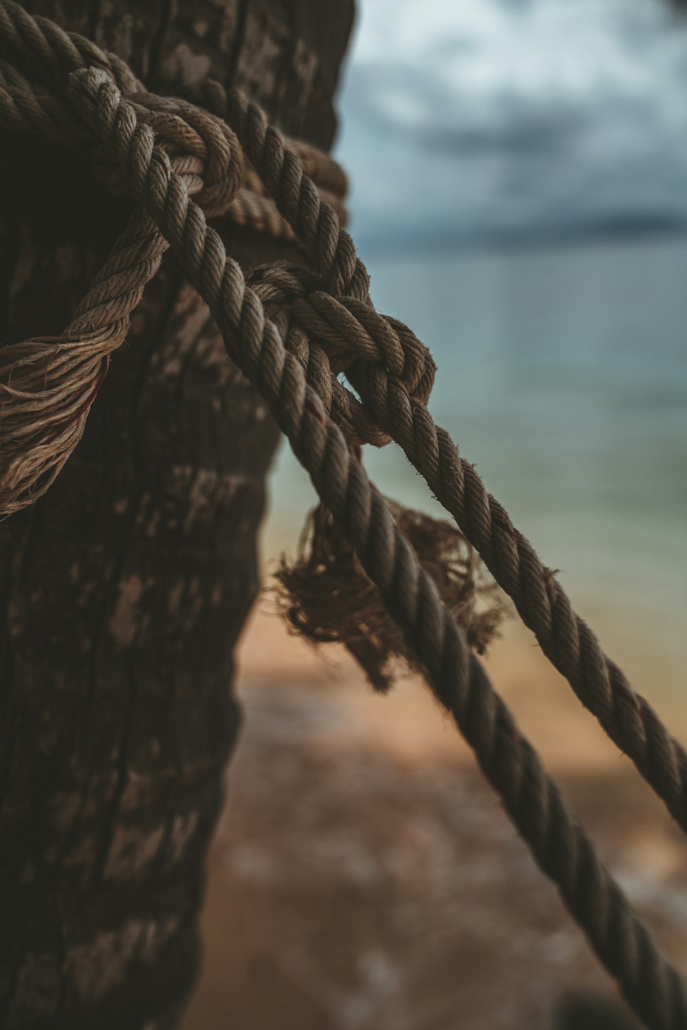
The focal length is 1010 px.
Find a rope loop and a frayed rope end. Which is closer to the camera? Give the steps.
Rope loop: pixel (347, 347), depth ≈ 36.4 cm
Frayed rope end: pixel (359, 605), depth ≈ 43.9 cm
Depths: 36.4 < 43.9
Closer: rope loop
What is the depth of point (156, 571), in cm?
45.7
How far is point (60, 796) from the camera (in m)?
0.447
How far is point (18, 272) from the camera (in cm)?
39.4
